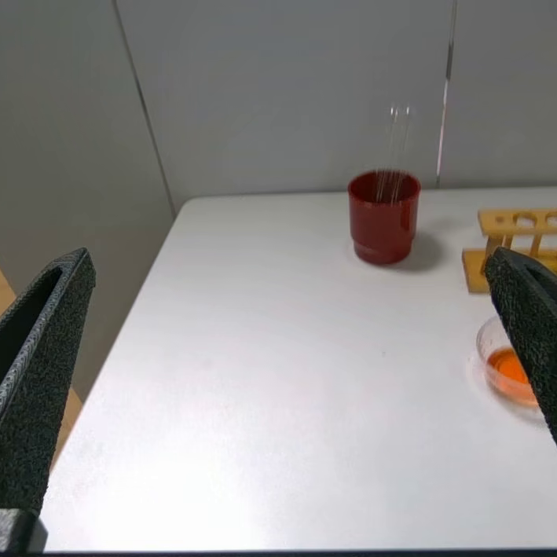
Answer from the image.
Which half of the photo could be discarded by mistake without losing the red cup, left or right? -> left
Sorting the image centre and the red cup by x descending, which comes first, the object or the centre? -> the object
